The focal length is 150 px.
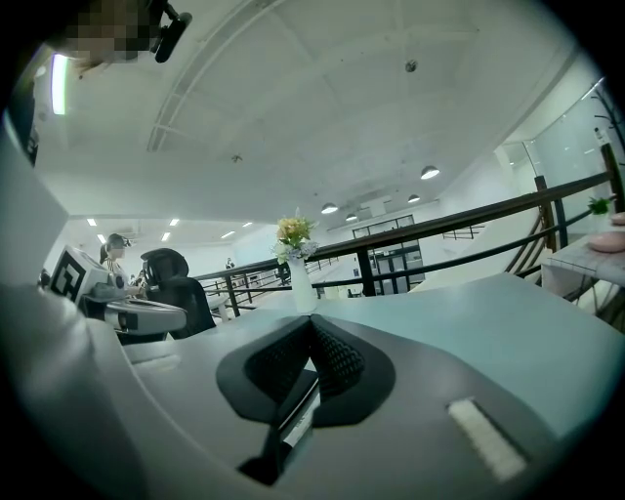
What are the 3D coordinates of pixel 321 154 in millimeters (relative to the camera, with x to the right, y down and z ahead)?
(208, -2311, 3492)

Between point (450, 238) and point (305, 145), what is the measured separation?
5.70 metres

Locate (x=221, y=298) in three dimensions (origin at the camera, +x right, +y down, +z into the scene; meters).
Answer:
(-0.897, 0.532, 1.245)

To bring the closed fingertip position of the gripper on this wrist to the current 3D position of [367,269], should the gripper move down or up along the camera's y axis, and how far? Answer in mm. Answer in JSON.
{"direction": "down", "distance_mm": 89}

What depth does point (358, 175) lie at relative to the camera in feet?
14.82

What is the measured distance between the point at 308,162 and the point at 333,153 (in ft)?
2.35

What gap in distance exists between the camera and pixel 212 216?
270.3cm

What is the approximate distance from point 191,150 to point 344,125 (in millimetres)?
3241

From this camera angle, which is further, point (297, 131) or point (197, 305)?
point (297, 131)

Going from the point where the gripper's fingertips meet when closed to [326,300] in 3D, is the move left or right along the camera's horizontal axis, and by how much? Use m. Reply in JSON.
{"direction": "right", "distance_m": 0.072}

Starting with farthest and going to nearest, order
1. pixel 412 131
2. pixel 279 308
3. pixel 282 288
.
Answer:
1. pixel 412 131
2. pixel 282 288
3. pixel 279 308

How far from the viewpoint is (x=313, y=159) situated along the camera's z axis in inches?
142.54

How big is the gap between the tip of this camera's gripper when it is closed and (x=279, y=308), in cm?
72.0

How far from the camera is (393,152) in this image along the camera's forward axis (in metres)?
3.49

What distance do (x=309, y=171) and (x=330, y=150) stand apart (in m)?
0.91

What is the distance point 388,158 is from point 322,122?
7.695 feet

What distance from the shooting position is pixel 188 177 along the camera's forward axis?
2216mm

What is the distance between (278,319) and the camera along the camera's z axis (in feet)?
1.91

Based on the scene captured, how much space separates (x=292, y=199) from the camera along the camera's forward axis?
15.740 ft

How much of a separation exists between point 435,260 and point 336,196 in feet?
14.99

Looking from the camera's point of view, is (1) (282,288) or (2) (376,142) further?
(2) (376,142)

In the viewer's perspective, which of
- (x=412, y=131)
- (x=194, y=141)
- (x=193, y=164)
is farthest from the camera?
(x=412, y=131)

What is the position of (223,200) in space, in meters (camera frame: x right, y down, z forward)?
(-1.995, -0.946, 2.883)

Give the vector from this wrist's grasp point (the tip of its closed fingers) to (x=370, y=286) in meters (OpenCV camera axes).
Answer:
(0.326, 0.189, 0.674)

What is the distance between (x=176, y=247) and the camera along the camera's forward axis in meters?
3.58

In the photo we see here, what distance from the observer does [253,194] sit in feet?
11.57

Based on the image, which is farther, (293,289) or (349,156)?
(349,156)
